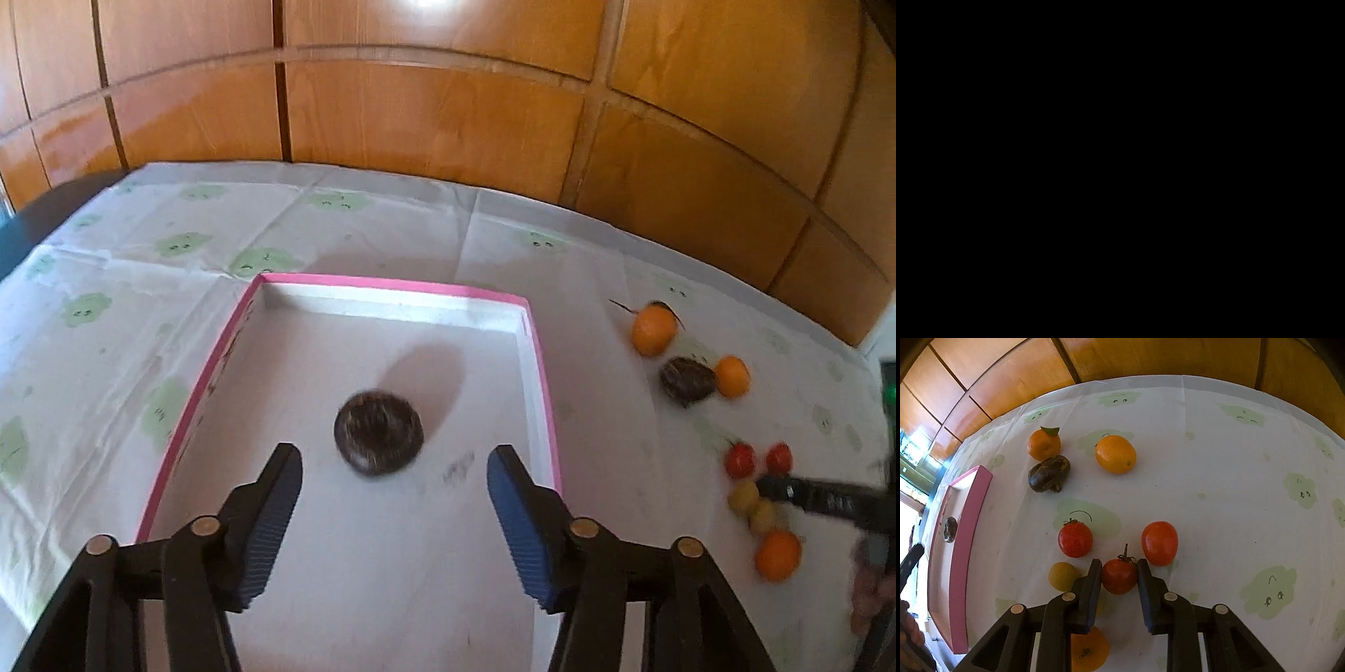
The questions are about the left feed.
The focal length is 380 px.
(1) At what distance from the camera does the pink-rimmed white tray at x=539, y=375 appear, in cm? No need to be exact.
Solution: Close to 20 centimeters.
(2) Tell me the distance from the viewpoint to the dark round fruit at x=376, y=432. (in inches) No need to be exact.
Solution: Its depth is about 7 inches.
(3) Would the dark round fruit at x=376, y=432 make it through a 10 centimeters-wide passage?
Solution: Yes.
